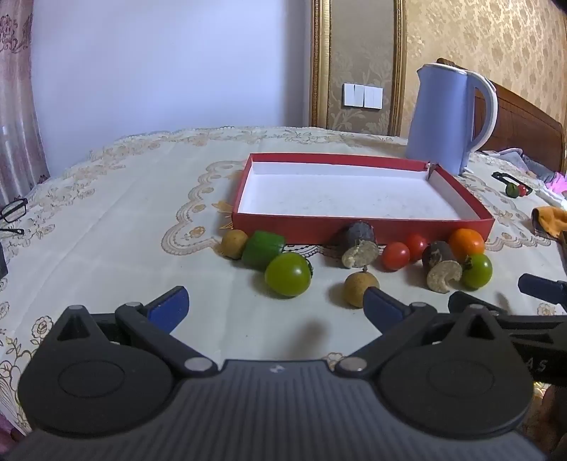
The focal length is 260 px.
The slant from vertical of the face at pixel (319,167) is 18 deg.
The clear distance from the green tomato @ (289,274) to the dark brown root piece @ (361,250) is 4 cm.
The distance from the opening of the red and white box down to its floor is 3 cm.
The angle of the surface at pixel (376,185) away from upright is 88 deg.
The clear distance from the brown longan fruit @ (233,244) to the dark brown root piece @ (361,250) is 9 cm.
